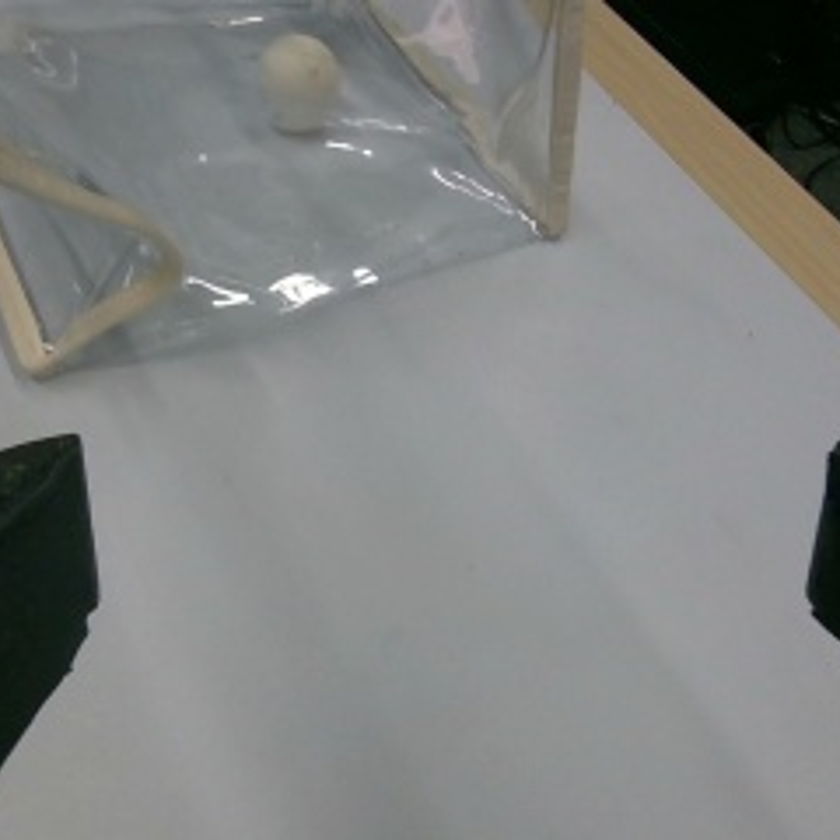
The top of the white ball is 20 millimetres above the tabletop.
